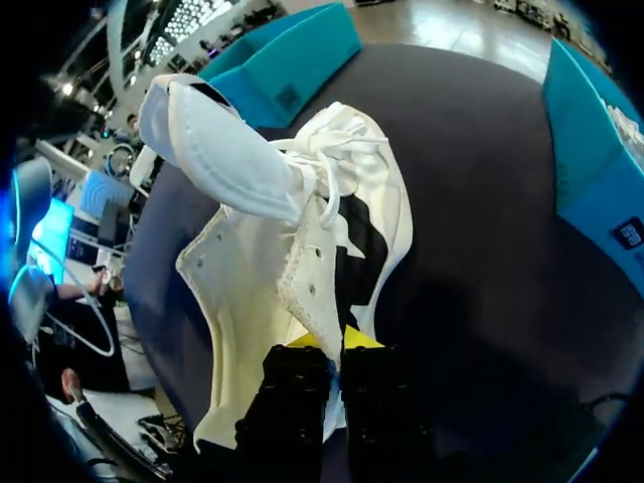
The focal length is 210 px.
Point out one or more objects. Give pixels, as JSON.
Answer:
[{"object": "white laces", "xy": [349, 144]}]

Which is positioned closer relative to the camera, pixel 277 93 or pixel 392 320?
pixel 392 320

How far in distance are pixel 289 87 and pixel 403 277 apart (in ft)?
1.055

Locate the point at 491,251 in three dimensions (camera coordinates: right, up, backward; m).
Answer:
(0.154, -0.004, -0.169)

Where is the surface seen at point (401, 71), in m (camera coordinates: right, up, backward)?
(0.116, 0.310, -0.265)

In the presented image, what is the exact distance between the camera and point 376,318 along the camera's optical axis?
0.639 feet

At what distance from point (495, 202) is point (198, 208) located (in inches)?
18.71

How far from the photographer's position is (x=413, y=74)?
0.256 m

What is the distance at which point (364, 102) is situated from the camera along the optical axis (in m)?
0.269

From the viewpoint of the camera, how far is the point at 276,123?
0.993 feet

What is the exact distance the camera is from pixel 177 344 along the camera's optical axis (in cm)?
29.4

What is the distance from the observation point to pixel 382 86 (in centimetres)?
26.8

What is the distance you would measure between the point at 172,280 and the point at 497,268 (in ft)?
1.726

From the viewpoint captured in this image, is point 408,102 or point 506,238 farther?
point 408,102

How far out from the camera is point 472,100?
209mm

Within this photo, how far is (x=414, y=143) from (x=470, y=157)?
0.236 feet

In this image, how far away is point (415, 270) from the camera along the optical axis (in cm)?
19.3

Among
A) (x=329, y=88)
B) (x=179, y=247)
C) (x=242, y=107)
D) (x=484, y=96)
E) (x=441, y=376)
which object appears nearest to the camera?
(x=441, y=376)
